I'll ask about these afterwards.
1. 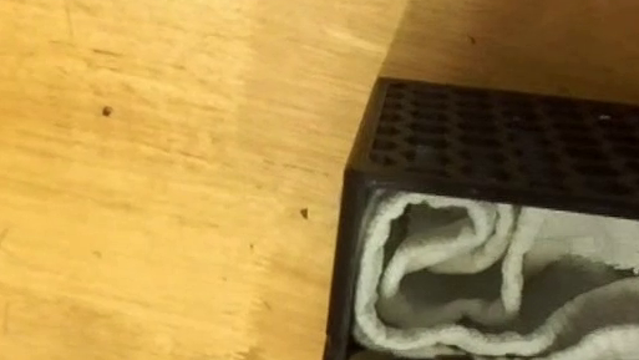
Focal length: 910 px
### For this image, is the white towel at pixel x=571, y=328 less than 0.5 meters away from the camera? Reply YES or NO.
YES

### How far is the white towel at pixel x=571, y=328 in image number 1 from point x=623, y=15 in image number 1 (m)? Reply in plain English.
It's about 0.133 meters.

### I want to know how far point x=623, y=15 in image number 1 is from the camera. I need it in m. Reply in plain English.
I'd estimate 0.349 meters.

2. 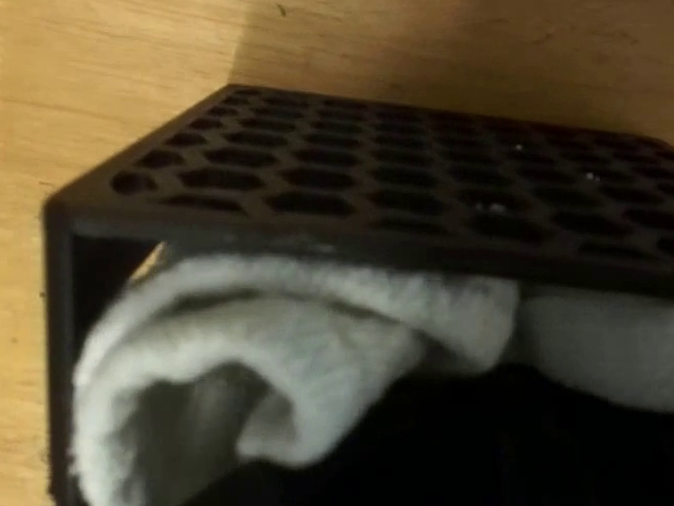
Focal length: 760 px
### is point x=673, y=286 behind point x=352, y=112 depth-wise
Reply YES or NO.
NO

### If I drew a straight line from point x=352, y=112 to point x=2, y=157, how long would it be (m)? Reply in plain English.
My estimate is 0.115 meters.

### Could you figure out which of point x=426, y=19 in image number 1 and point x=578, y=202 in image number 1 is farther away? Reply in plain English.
Point x=426, y=19 in image number 1, I'd say.

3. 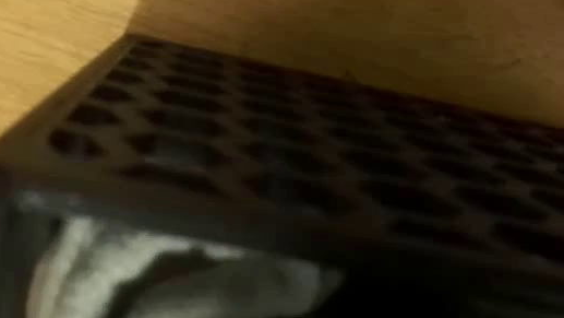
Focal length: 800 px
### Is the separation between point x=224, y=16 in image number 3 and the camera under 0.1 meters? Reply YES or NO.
NO

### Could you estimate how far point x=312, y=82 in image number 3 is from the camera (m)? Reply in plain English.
Point x=312, y=82 in image number 3 sits about 0.201 meters away.

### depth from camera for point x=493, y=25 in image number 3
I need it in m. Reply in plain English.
Close to 0.216 meters.

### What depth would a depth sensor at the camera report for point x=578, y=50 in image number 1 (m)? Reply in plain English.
Close to 0.355 meters.

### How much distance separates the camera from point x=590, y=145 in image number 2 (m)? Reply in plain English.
Around 0.199 meters.

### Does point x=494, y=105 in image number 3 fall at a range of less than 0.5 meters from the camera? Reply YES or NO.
YES

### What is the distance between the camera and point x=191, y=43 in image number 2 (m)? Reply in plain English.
It's roughly 0.229 meters from the lens.

